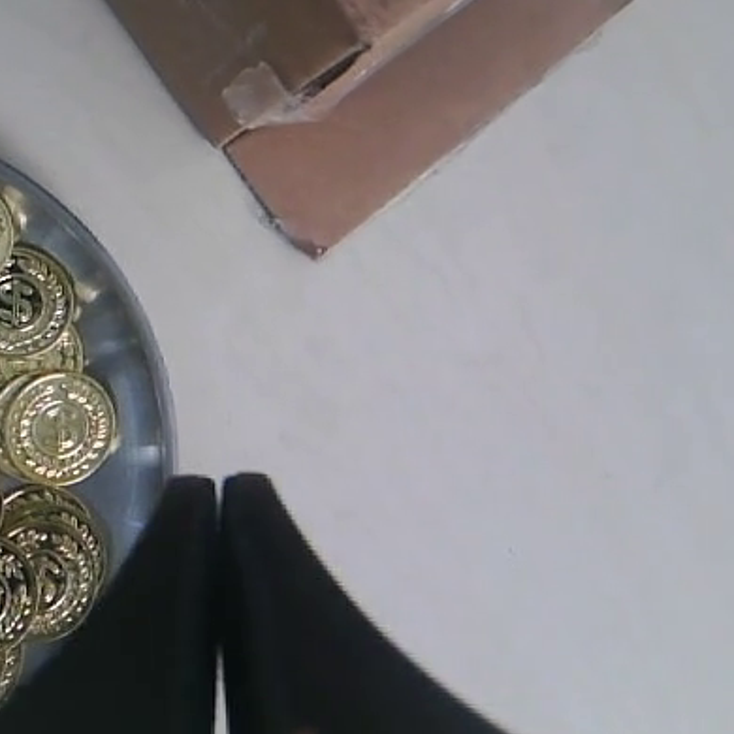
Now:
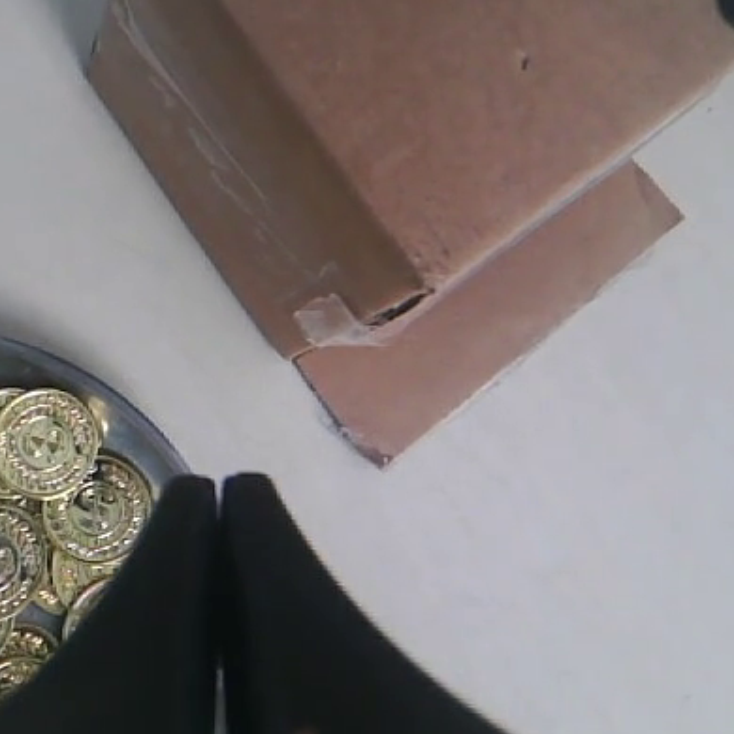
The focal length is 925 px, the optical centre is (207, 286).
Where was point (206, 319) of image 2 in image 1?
[128, 103]
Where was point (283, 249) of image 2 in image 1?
[208, 13]
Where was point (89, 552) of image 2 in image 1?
[10, 346]
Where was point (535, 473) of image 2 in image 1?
[471, 262]
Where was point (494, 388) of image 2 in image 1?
[432, 177]
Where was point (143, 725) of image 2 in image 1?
on the gripper
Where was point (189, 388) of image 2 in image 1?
[112, 178]
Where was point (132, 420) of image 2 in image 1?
[50, 209]
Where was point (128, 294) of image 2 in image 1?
[42, 75]
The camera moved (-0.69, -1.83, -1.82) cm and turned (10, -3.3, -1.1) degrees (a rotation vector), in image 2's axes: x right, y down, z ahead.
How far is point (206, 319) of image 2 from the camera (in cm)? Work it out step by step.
In image 1: (128, 103)
Lens distortion: small
Without the rotation = (128, 103) rotated by (-10, 3.3, 1.1) degrees = (184, 266)
Disparity in y = 266 − 319 = -53 px
Pixels from centre = 266 − 286 = -20 px
Depth = (focal length × move down − pixels from centre × move ahead) / disparity = (925 × (-1.83) − (-20) × (-1.82)) / (-53) = (-1692.75 − 36.4) / (-53) = -1729.15 / (-53) = 32.6 cm
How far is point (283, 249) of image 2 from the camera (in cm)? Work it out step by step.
In image 1: (208, 13)
Lens distortion: small
Without the rotation = (208, 13) rotated by (-10, 3.3, 1.1) degrees = (264, 182)
Disparity in y = 182 − 249 = -67 px
Pixels from centre = 182 − 286 = -104 px
Depth = (focal length × move down − pixels from centre × move ahead) / disparity = (925 × (-1.83) − (-104) × (-1.82)) / (-67) = (-1692.75 − 189.28) / (-67) = -1882.03 / (-67) = 28.1 cm
